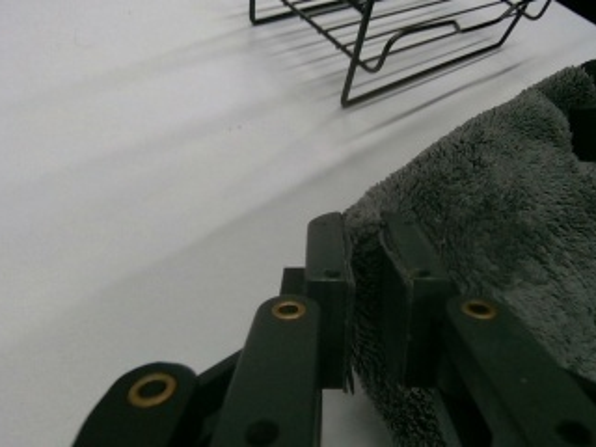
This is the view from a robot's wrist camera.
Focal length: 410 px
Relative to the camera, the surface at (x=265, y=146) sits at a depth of 235 mm.
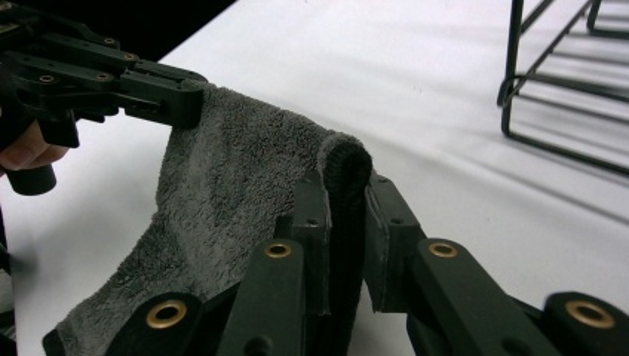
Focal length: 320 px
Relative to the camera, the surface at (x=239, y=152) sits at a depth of 149 mm.
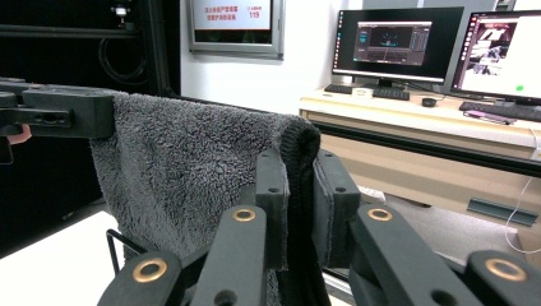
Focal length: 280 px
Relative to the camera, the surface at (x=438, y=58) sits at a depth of 1409 mm.
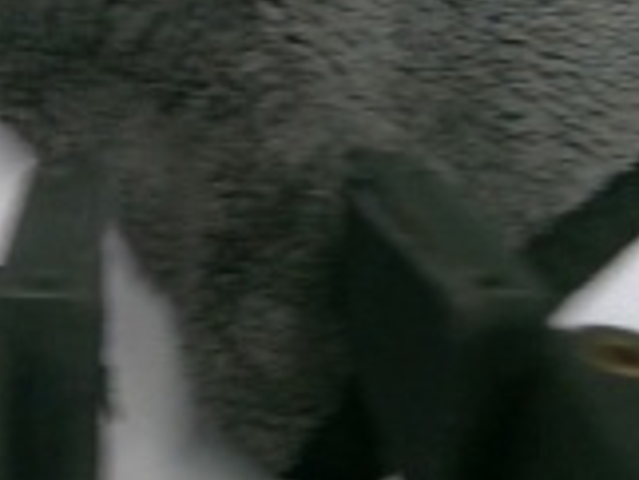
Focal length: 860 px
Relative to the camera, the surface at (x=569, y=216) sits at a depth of 132 mm.
